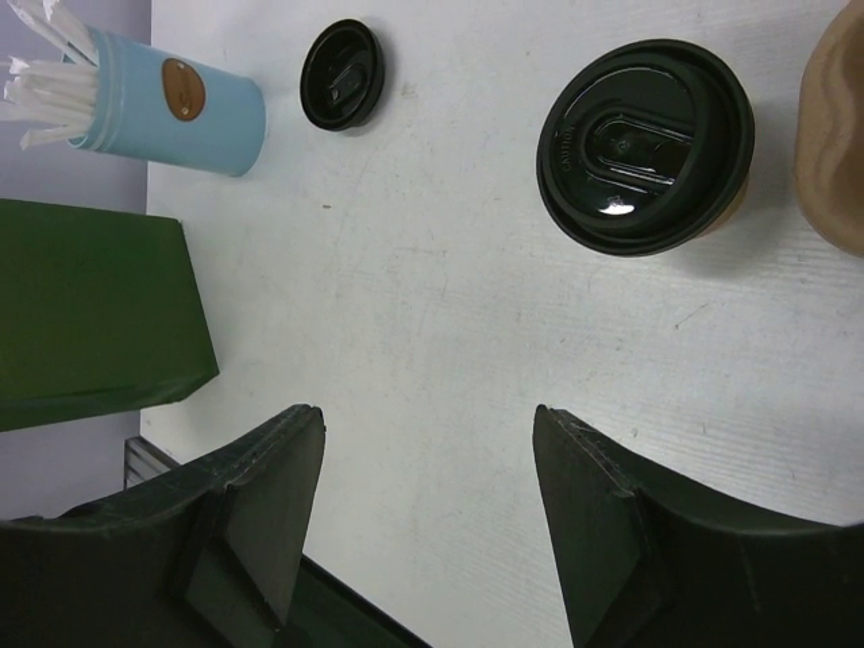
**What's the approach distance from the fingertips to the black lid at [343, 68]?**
384mm

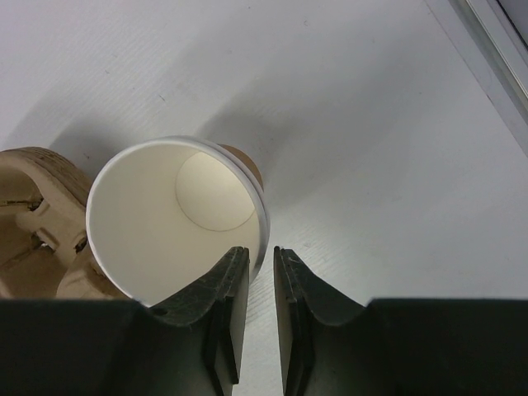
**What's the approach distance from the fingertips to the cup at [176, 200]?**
56mm

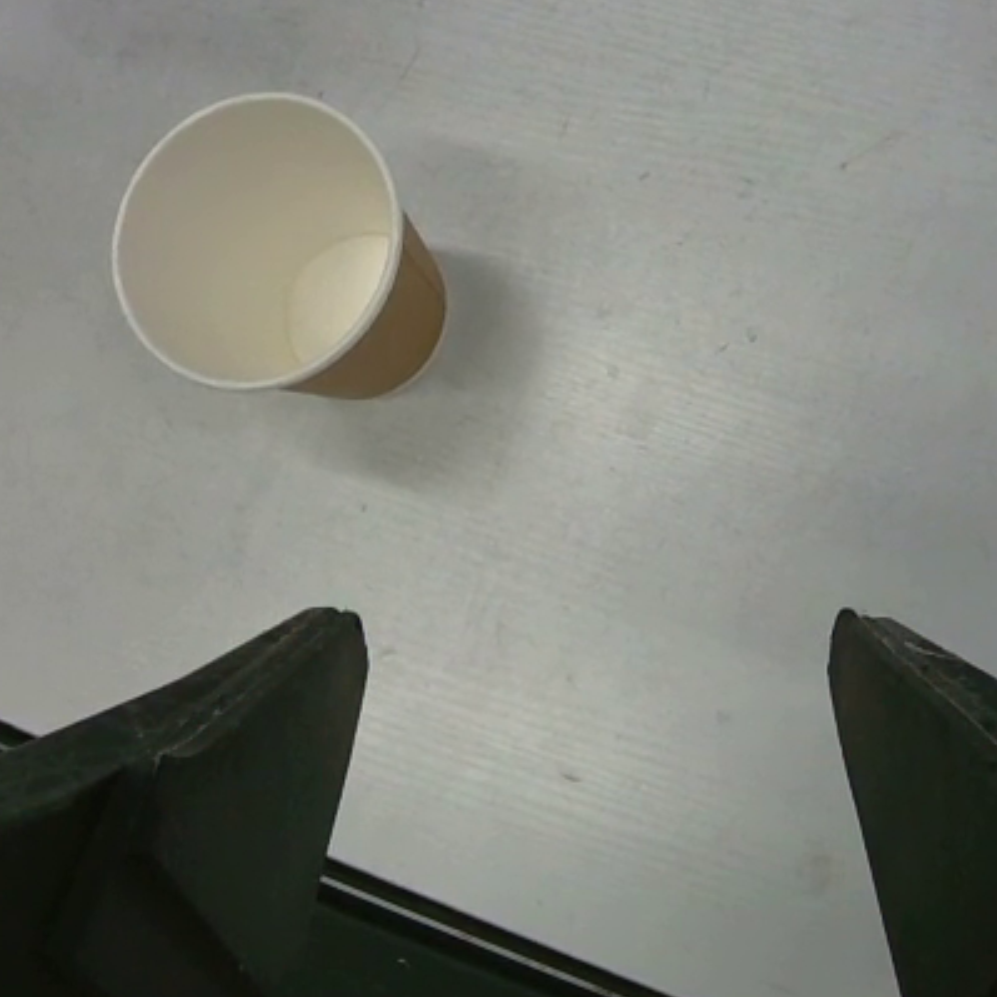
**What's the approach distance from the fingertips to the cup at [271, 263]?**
202mm

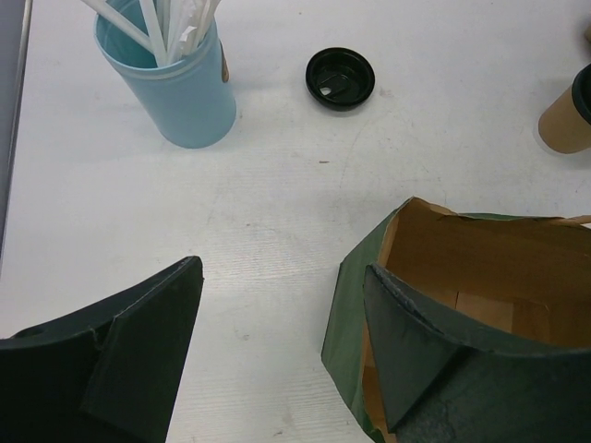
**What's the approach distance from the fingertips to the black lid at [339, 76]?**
380mm

